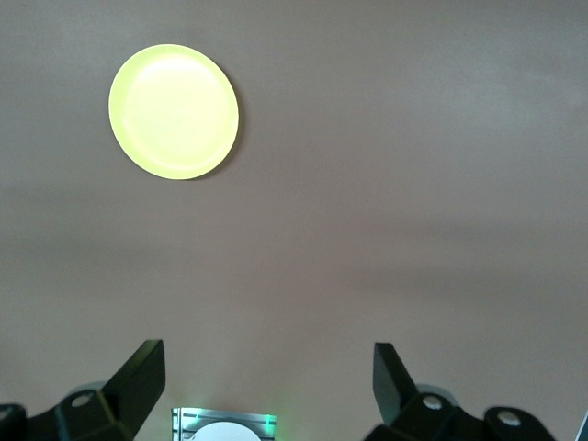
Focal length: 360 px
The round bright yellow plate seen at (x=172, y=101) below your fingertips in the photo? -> No.
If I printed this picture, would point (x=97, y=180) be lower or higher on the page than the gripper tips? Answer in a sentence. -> Point (x=97, y=180) is higher in the picture.
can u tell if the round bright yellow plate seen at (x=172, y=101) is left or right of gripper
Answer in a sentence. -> Relative to the gripper, the round bright yellow plate seen at (x=172, y=101) is on the left.
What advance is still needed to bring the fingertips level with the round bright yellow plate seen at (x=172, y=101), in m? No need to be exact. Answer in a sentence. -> Only counting the approach direction, the round bright yellow plate seen at (x=172, y=101) is forward of the fingertip plane by 0.37 meters.
